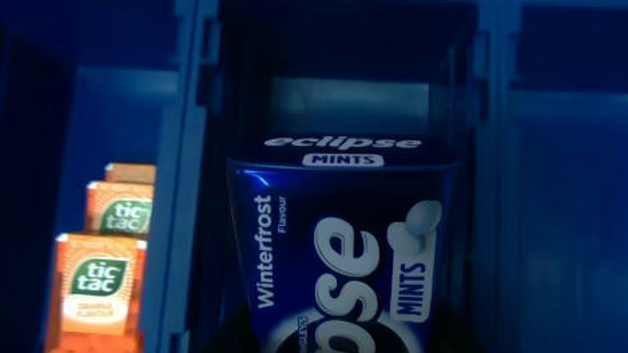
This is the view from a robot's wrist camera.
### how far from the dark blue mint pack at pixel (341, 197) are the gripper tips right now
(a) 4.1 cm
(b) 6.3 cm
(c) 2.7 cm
a

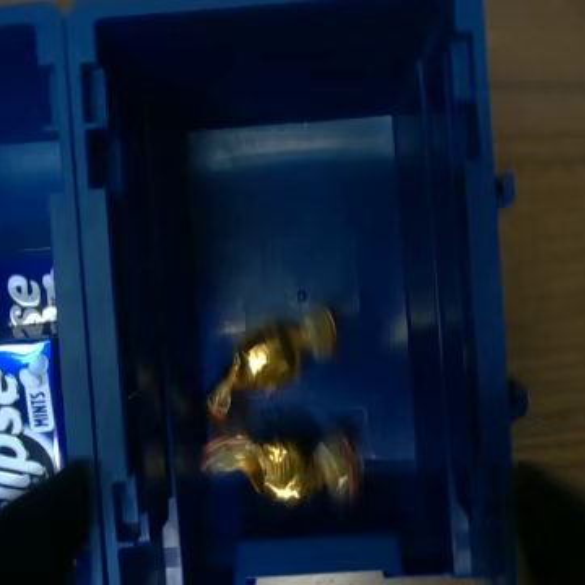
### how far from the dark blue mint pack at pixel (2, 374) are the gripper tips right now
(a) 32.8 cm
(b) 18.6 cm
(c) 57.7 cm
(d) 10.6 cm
d

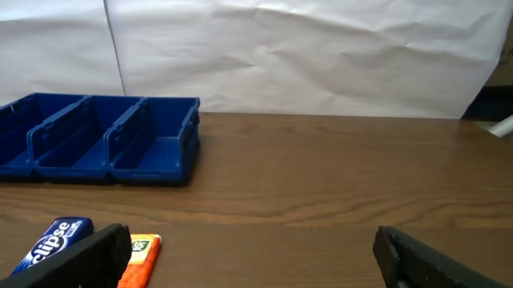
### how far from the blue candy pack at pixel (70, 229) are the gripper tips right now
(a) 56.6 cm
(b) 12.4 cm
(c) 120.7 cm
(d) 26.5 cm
d

